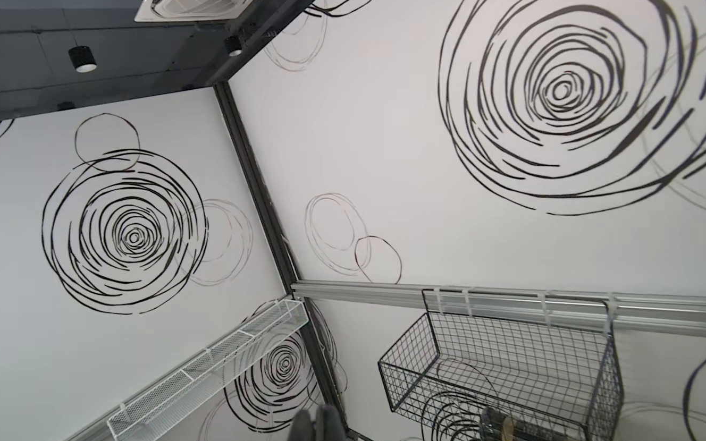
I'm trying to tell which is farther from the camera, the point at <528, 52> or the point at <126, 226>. the point at <126, 226>
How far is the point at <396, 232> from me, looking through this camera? 69.3 centimeters
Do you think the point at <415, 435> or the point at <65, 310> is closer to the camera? the point at <65, 310>
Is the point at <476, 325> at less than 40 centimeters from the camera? no
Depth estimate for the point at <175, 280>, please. 75.1 centimeters
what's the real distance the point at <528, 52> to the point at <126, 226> 74.6 centimeters
